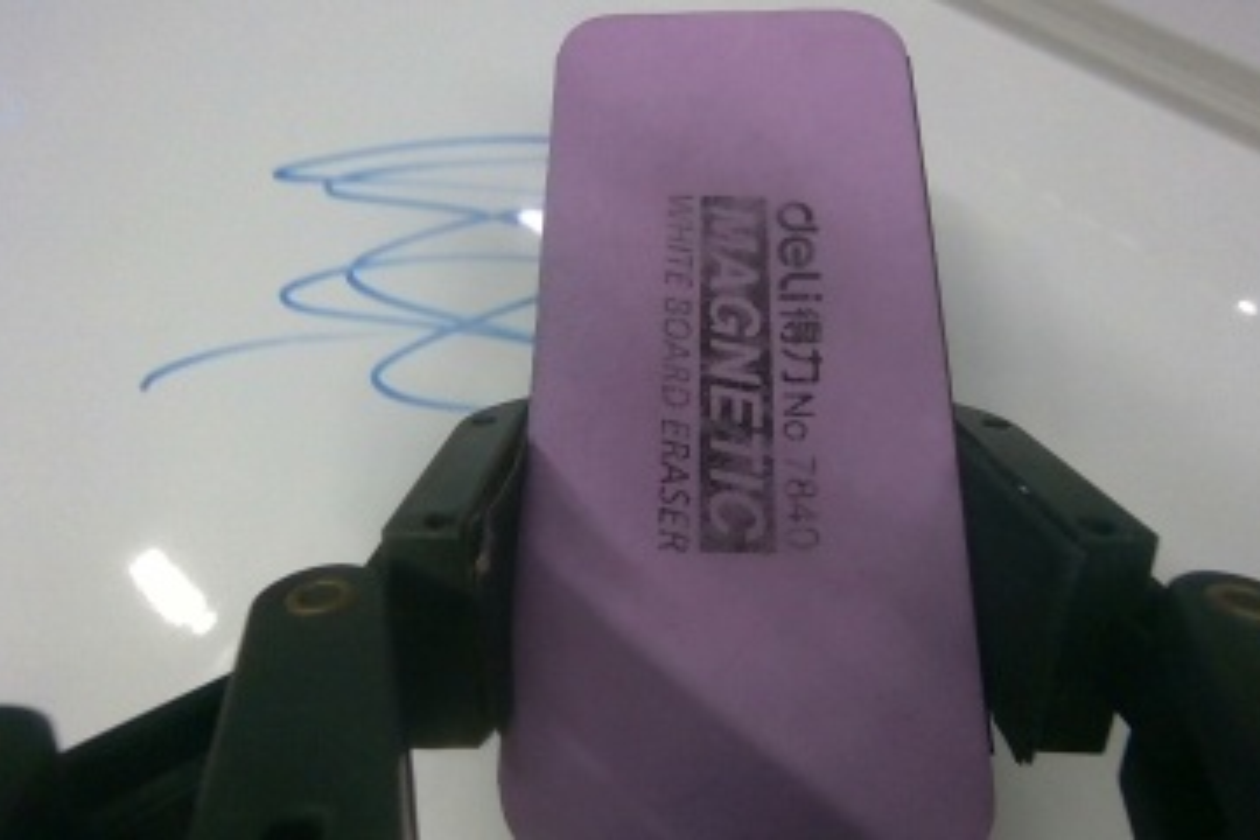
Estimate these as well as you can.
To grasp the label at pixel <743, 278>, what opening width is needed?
18 mm
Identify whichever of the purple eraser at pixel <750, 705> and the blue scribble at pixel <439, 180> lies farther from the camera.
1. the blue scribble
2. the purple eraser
1.
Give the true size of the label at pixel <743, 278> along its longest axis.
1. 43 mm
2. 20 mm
1.
